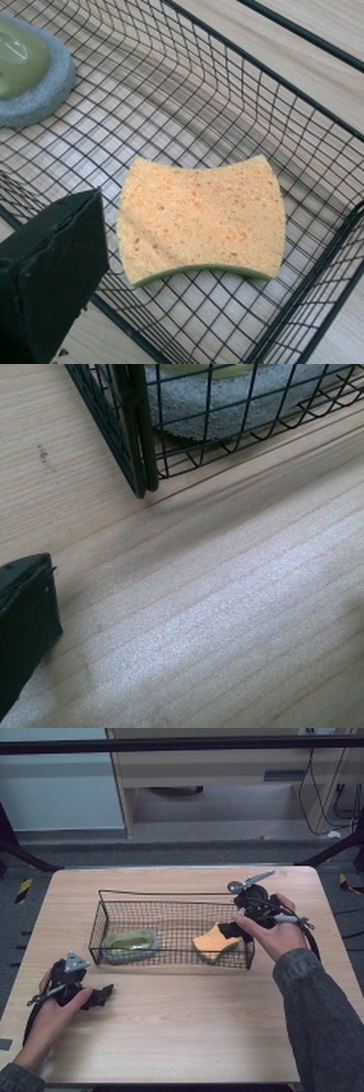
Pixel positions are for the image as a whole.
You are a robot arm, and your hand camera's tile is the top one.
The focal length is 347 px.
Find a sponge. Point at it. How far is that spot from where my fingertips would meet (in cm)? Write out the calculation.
Where the fingertips would meet: pixel (257, 201), depth ≈ 11.2 cm
Sponge: pixel (204, 221), depth ≈ 20.5 cm
Forward = object depth − fingertip depth = 20.5 − 11.2 = 9.3 cm
Right of the fingertips ≈ -2.4 cm
Down from the fingertips ≈ 1.8 cm
Total distance = √(forward² + right² + down²) = √(9.3² + (-2.4)² + 1.8²) = 9.8 cm
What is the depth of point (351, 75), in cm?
28.9
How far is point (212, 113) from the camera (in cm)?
26.6
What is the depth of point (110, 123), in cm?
25.9
